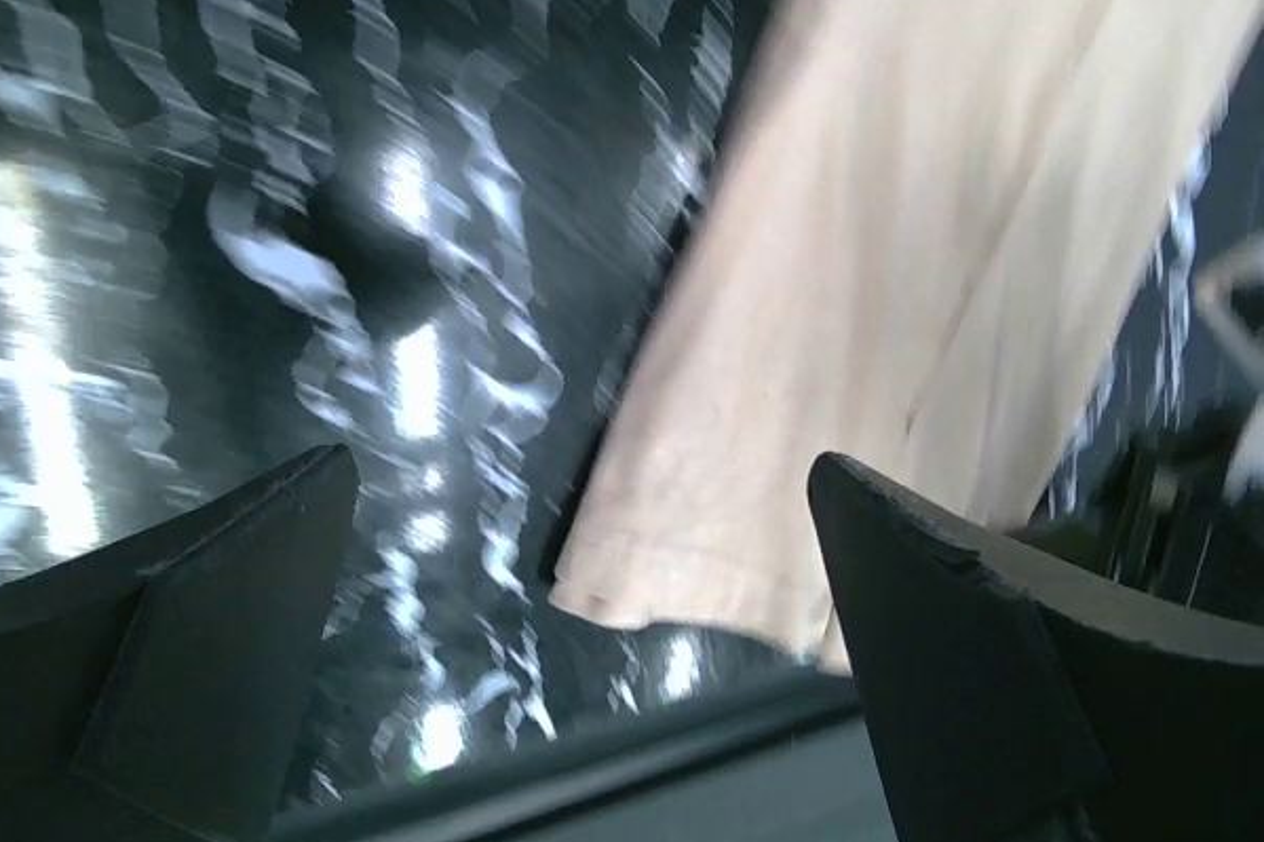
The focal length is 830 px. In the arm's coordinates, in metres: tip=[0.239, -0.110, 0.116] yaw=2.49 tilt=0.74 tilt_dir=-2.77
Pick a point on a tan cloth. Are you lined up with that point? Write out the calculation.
Tan cloth: pixel (1013, 32)
Spot straight below the gripper: (431, 339)
Offset right in the picture ≈ 0.221 m
Offset up in the picture ≈ 0.099 m
Picture right, in the arm's axes = (cos(yaw), sin(yaw)) = (cos(2.49), sin(2.49)) = (-0.795, 0.606)
Picture up, in the arm's axes = (-sin(yaw), cos(yaw)) = (-0.606, -0.795)
Move = offset right × picture right + offset up × picture up = 0.221 × (-0.795, 0.606) + 0.099 × (-0.606, -0.795) = (-0.236, 0.055) m
Target = tip + move = (0.239, -0.110) + (-0.236, 0.055) = (0.003, -0.055) m
Distance to move = √((-0.236)² + 0.055²) = 0.242 m
Lined up (within 0.02 m)? 0.242 ≥ 0.02, so no
